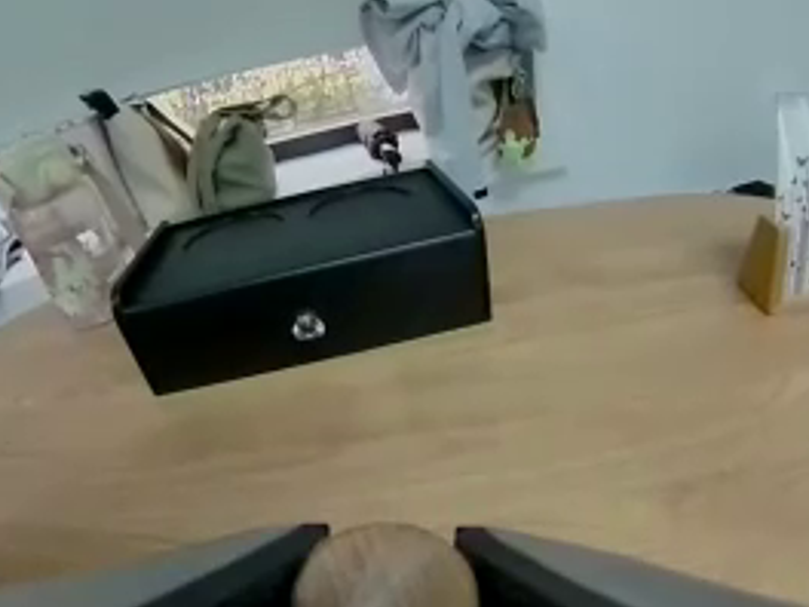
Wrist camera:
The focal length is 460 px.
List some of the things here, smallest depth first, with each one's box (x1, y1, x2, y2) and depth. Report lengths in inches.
- black box: [113, 169, 490, 392], 11.1 in
- green bag: [187, 95, 297, 215], 30.0 in

